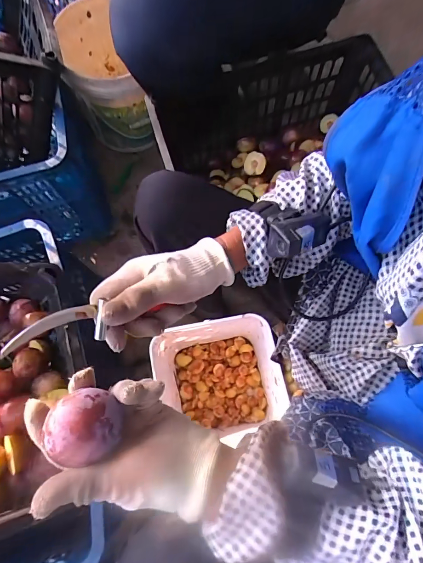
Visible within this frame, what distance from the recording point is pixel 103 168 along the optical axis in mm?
986

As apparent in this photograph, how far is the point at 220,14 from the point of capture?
0.574 m

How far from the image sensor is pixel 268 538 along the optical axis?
23.5cm

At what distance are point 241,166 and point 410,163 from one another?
663mm

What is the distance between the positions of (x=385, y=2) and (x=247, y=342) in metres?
1.331

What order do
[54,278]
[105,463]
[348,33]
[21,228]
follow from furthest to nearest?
[348,33], [21,228], [54,278], [105,463]

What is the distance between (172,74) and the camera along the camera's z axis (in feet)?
2.081

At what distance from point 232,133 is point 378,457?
774 mm

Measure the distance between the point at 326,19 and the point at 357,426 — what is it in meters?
0.882

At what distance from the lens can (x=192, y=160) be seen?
88.3cm

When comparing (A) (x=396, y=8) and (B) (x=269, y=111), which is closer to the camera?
(B) (x=269, y=111)

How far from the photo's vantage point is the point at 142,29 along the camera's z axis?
0.534m

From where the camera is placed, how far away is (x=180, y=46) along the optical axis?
58.3cm

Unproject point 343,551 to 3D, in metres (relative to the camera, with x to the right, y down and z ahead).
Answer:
(0.099, 0.203, 0.249)

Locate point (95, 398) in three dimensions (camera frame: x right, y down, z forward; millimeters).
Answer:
(-90, 91, 258)

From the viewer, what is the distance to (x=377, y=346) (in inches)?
14.52

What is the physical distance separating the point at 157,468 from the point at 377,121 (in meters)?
0.326

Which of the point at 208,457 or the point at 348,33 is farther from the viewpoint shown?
the point at 348,33

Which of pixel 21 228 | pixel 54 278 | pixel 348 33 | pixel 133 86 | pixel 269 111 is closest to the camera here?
pixel 54 278

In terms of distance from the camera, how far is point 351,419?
0.411m

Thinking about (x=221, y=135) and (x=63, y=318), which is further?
(x=221, y=135)

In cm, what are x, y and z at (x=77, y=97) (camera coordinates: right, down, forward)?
(-31.3, -42.8, 77.3)

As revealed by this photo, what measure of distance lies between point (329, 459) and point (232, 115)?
770 millimetres
